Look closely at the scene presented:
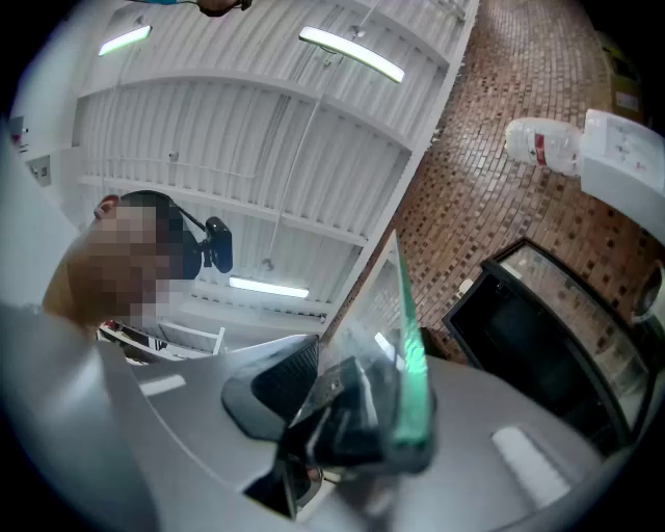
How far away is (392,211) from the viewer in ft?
6.251

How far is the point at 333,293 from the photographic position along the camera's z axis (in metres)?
3.050

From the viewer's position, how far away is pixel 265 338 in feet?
9.586

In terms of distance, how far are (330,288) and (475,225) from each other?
96.40 inches

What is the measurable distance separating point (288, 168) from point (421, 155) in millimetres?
1634

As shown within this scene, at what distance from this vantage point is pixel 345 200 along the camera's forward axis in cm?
212.1

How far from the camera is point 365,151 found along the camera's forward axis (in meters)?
1.793

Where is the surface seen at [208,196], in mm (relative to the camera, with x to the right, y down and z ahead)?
(-1608, -837, 1622)

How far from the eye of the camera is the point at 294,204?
6.631ft

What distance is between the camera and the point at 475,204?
3.064 ft

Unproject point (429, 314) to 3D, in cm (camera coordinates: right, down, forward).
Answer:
(80.3, 43.8, 115.7)

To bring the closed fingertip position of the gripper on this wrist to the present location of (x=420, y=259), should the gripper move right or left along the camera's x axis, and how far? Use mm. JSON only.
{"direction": "right", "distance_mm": 828}

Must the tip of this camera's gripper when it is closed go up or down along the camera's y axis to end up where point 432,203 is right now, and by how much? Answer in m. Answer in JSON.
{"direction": "up", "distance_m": 0.629}

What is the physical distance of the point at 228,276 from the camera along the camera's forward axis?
2.424 metres

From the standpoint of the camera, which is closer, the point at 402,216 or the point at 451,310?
the point at 451,310

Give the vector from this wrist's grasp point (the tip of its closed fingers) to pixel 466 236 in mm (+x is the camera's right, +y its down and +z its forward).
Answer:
(1026, -249, 884)

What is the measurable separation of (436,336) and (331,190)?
2011mm

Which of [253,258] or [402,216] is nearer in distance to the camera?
[402,216]

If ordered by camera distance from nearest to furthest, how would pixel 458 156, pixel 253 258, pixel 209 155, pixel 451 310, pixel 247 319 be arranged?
pixel 451 310
pixel 458 156
pixel 209 155
pixel 253 258
pixel 247 319

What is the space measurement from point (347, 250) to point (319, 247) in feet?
1.556

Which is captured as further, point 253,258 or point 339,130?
point 253,258

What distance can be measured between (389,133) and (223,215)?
2.418 m

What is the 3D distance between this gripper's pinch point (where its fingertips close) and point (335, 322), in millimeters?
2778

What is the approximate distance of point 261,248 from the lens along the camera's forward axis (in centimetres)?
225.0

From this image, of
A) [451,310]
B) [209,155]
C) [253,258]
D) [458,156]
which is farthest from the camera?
[253,258]

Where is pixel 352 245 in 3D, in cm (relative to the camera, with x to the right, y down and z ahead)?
(31.7, -26.5, 254.7)

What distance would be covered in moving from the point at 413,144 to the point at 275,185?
1.887 meters
